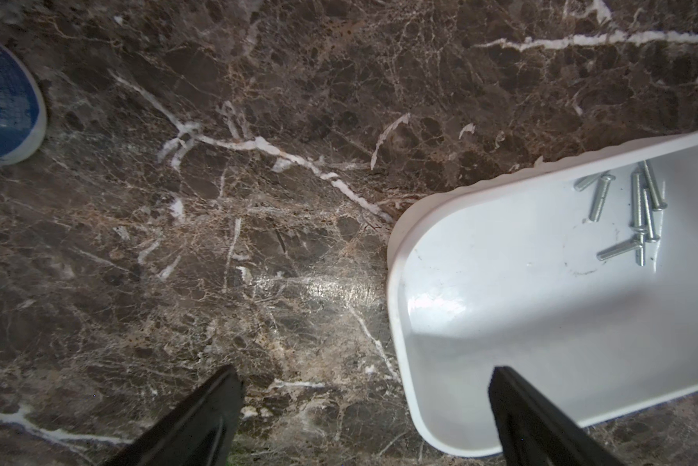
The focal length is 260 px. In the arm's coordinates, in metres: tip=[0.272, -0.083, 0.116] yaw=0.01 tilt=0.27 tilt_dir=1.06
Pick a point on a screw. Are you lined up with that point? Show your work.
Screw: at (605, 181)
Where the gripper would land: (347, 268)
Gap right in the image ≈ 0.195 m
Gap up in the image ≈ 0.057 m
Image right, in the arm's axes = (cos(yaw), sin(yaw)) = (cos(0.01), sin(0.01)) = (1.000, 0.010)
Image up, in the arm's axes = (-sin(yaw), cos(yaw)) = (-0.010, 1.000)
Move = gap right · image right + gap up · image up = 0.195 · (1.000, 0.010) + 0.057 · (-0.010, 1.000) = (0.194, 0.059) m
New position = tip + move = (0.272, -0.083) + (0.194, 0.059) = (0.466, -0.024) m
Length of the move = √(0.194² + 0.059²) = 0.203 m
Lined up (within 0.02 m)? 0.203 ≥ 0.02, so no
